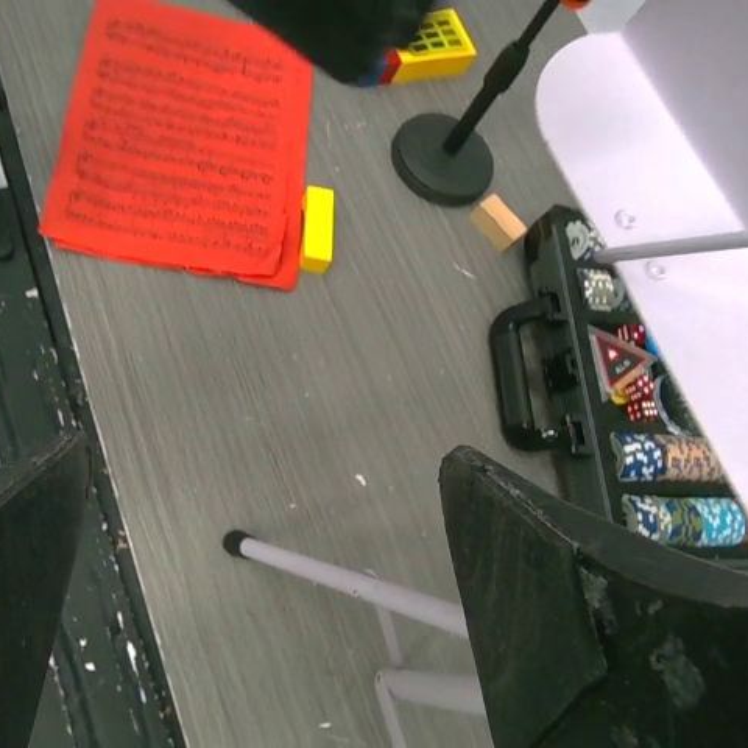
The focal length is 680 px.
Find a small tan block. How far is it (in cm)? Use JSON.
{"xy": [499, 220], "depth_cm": 66.0}
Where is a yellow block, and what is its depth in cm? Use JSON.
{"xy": [317, 226], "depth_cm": 60.2}
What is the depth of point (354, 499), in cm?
54.8
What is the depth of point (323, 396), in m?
0.573
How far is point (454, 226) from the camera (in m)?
0.674
